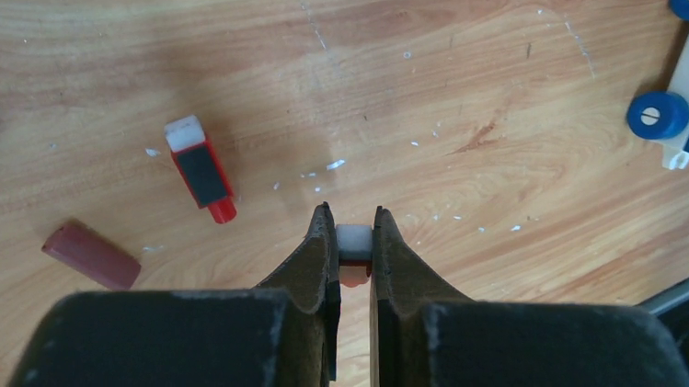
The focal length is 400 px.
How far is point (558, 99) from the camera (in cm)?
20.6
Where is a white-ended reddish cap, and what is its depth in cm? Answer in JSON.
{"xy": [355, 251], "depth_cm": 10.9}
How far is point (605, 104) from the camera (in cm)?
22.2
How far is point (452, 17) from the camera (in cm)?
16.4
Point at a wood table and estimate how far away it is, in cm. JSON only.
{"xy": [443, 56], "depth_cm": 17.0}
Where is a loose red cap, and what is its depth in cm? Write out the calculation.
Pixel: (92, 256)
Opposite edges: (54, 233), (135, 279)
Size in the image = sqrt((135 - 54)^2 + (279 - 233)^2) = 93 px
Actual size: about 3.1 cm
Distance from the camera = focal length * actual size / size in the image = 400 * 3.1 / 93 = 13.3 cm
